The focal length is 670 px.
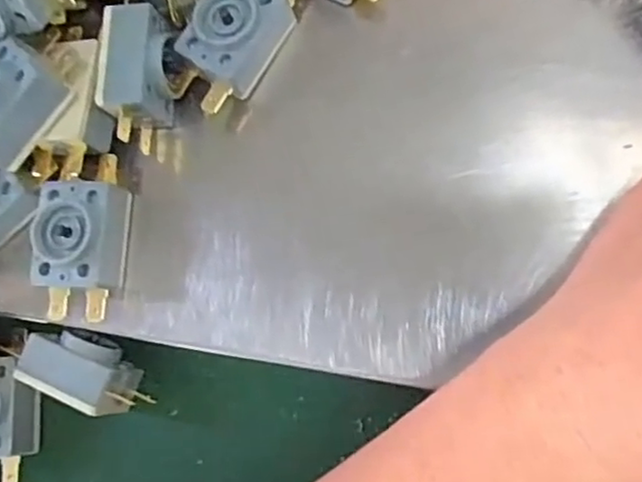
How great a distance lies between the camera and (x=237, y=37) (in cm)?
22.6

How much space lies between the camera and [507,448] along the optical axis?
0.157 m

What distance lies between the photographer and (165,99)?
9.41 inches

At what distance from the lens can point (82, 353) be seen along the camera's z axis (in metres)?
0.243

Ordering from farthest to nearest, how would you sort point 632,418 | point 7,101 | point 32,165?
point 32,165 > point 7,101 > point 632,418

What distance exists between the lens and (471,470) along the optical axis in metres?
0.160

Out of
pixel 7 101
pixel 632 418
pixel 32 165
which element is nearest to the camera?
pixel 632 418

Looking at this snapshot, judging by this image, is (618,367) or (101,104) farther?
(101,104)

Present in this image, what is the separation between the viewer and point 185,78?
0.241m

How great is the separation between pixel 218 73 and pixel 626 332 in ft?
0.497

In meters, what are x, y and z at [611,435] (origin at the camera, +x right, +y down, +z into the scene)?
(0.063, 0.042, 0.147)

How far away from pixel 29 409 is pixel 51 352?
34mm

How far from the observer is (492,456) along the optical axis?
0.519ft

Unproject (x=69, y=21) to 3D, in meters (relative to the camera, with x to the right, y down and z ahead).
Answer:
(-0.098, -0.086, 0.260)

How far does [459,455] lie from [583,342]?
1.60 inches

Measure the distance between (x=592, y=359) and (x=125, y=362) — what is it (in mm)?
171

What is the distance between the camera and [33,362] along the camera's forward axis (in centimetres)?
24.1

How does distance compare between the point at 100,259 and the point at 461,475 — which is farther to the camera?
the point at 100,259

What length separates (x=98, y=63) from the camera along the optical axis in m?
0.229

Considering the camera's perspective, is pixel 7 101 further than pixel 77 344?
No

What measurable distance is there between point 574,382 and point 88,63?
0.602 ft

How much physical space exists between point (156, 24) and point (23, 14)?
42 millimetres

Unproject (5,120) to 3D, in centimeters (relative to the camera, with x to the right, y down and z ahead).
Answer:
(-10.3, -3.9, 21.8)
